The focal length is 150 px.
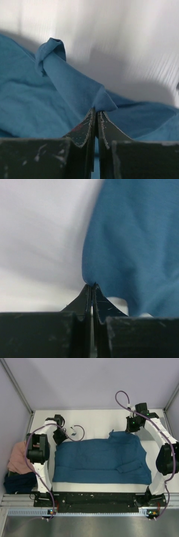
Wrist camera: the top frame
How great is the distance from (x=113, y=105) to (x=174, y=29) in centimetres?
16.5

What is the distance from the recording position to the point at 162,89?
242 millimetres

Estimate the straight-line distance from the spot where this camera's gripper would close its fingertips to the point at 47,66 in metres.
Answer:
0.086

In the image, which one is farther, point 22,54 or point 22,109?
point 22,109

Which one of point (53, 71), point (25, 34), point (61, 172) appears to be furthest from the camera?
point (25, 34)

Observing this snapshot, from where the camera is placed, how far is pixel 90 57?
266mm

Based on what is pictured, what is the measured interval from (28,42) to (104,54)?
155 millimetres

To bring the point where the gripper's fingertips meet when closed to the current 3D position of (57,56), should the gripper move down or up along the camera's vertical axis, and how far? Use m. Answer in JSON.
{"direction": "up", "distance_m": 0.062}

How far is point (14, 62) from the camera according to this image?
32.1cm

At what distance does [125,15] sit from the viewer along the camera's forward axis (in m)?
0.228

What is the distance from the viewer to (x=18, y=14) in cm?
28.6

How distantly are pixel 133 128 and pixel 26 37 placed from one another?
0.875 ft

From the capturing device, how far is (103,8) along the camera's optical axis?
0.235 meters

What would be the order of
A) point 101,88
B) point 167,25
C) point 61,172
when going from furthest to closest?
point 167,25, point 101,88, point 61,172

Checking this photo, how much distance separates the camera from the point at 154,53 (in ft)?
0.755

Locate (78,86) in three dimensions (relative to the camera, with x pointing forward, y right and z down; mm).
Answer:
(160, -12, -3)

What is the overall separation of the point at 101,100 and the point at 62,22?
0.186 meters

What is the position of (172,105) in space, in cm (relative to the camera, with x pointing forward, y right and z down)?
(24.5, 14.5, 2.8)

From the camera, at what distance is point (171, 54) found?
0.222 m

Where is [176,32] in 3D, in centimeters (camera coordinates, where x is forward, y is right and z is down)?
(21.1, 13.2, -8.7)

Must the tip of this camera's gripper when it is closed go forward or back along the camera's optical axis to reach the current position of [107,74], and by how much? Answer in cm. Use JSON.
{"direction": "forward", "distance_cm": 11.6}

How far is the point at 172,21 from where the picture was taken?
0.209m

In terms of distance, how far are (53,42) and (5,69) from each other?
0.682 ft

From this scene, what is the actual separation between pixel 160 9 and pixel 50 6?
18.4 centimetres

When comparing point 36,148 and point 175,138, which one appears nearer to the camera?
point 36,148

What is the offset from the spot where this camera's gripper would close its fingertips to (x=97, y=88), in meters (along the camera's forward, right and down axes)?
(0.004, 0.000, -0.022)

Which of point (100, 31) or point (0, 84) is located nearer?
point (100, 31)
